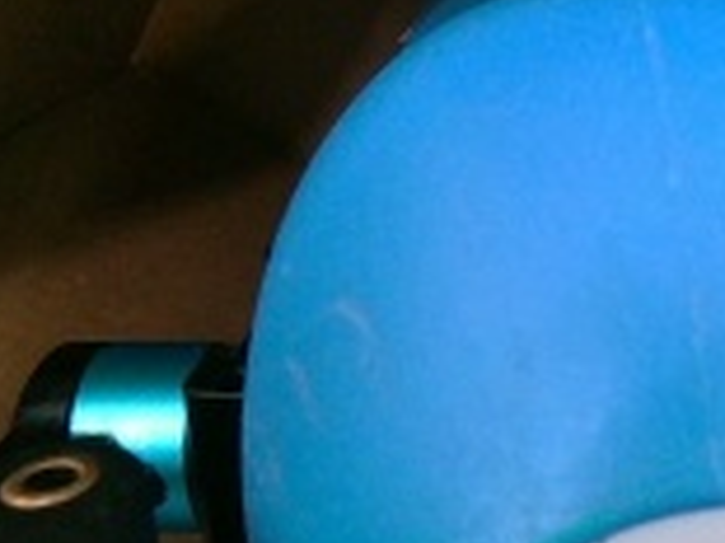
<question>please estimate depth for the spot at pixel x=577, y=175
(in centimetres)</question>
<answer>Roughly 6.6 centimetres</answer>
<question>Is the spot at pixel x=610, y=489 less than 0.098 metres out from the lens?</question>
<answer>Yes</answer>
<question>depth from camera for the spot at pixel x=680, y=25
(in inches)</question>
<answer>Roughly 2.7 inches</answer>
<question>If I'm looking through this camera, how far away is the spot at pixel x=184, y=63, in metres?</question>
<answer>Roughly 0.222 metres</answer>
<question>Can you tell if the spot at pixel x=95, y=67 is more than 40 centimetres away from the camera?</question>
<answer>No</answer>
